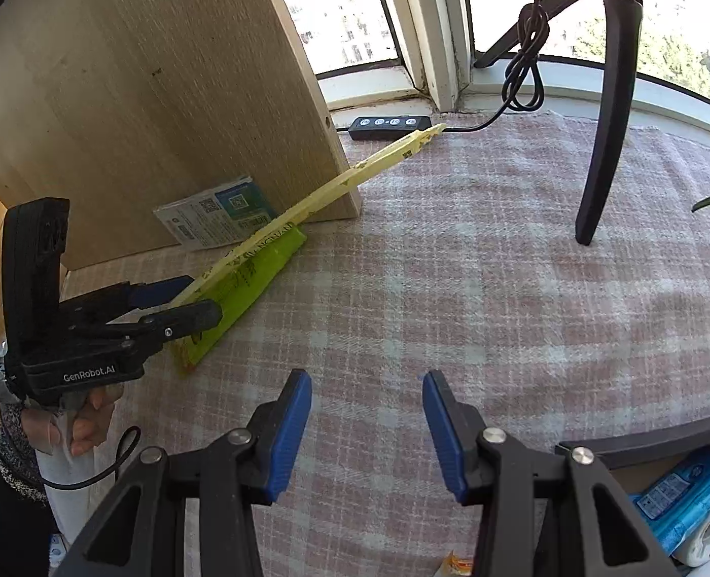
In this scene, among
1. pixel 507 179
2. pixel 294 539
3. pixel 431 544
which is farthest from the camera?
pixel 507 179

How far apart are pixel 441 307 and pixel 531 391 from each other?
0.072 meters

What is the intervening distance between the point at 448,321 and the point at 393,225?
7.5 centimetres

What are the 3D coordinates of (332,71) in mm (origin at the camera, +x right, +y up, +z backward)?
(-24, 219, -259)

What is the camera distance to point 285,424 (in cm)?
8.5

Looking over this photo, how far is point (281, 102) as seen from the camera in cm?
14.4

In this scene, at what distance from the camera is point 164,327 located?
15.2 cm

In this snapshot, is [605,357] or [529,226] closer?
[605,357]

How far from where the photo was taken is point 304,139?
16.5cm

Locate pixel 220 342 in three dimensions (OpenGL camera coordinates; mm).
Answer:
(-103, -41, -220)

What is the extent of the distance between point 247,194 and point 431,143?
0.146 m

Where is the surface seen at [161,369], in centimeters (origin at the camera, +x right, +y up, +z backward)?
(-17.4, -7.1, -23.3)

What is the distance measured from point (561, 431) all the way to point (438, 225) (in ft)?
0.488

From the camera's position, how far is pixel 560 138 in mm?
188

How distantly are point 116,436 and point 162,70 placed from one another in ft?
1.091

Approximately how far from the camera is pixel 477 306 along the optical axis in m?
0.171

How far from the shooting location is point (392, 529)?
0.458 ft

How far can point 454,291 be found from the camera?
0.584 feet

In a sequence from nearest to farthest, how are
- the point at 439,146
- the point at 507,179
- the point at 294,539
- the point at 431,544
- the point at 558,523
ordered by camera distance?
the point at 558,523 < the point at 431,544 < the point at 294,539 < the point at 507,179 < the point at 439,146

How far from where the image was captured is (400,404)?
166mm

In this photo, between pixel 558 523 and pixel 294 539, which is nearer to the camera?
pixel 558 523

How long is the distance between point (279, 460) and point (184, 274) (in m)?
0.241

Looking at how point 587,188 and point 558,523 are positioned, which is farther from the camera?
point 587,188
